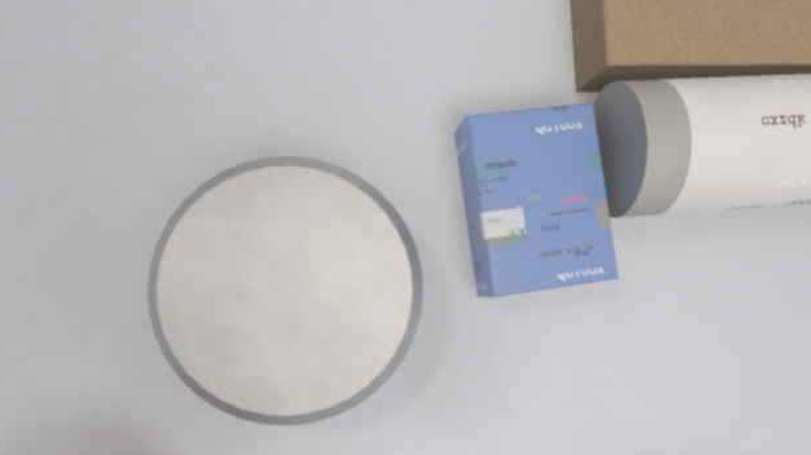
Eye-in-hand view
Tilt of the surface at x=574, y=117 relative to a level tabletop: 0 deg
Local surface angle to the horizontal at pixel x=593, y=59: 90 deg
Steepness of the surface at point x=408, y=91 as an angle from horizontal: 0 deg
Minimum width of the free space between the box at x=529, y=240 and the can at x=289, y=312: 23 mm
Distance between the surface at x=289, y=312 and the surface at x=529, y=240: 84 mm
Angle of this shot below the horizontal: 82 deg
